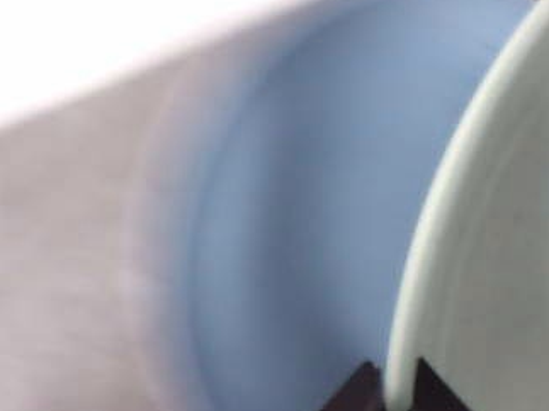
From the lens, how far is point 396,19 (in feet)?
0.834

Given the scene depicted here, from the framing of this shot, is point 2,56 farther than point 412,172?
Yes

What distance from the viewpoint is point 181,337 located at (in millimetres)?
253

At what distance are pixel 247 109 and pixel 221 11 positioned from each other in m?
0.396

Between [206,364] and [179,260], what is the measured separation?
0.123 feet

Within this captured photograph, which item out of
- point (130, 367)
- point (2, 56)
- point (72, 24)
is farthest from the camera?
point (2, 56)

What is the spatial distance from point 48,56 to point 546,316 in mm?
636

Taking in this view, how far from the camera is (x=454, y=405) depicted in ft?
0.345

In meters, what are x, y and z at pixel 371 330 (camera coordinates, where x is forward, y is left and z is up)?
(0.288, -0.036, -0.047)

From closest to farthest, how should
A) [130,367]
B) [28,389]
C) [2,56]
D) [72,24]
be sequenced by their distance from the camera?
1. [130,367]
2. [28,389]
3. [72,24]
4. [2,56]

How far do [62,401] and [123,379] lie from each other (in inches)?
2.94

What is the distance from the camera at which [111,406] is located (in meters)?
0.554

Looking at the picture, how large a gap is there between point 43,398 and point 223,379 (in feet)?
1.332

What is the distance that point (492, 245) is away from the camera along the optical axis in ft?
0.452

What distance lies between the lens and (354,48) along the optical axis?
255mm

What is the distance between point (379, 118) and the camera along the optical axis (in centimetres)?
27.0

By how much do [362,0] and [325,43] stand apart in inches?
0.71

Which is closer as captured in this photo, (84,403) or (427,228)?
(427,228)

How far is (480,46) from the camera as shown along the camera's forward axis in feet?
0.871

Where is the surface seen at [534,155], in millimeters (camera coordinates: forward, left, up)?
(140, -49, 10)

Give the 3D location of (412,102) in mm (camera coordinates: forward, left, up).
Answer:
(271, -49, 37)

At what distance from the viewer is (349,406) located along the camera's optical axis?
10.7cm

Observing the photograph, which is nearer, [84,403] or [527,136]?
[527,136]
